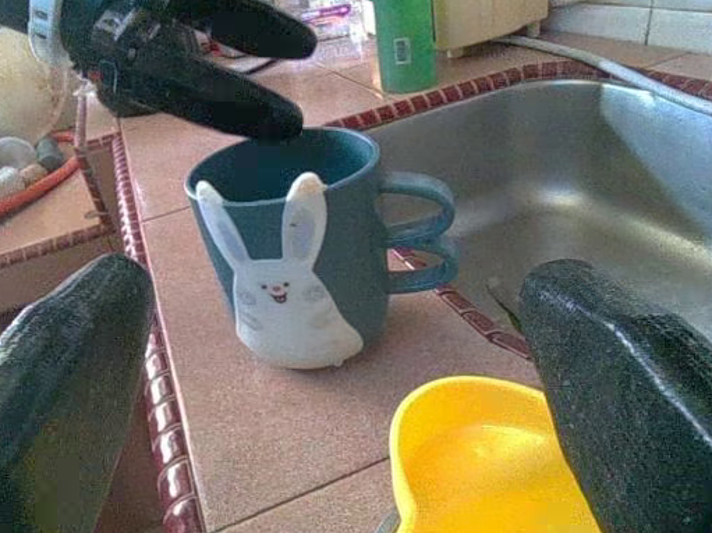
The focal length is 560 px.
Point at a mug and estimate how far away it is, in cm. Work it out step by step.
Position in the image: (297, 240)
Edges: (218, 279), (452, 194)
Size in pixels = √((452 - 218)² + (279 - 194)²) = 249 px
True size ≈ 10.0 cm
Distance from the camera = focal length · true size / size in pixels = 560 · 10.0 / 249 = 22.5 cm
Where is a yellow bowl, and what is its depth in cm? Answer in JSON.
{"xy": [489, 500], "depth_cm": 14.2}
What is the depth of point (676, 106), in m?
0.469
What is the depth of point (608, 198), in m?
0.569
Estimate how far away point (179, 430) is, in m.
0.248
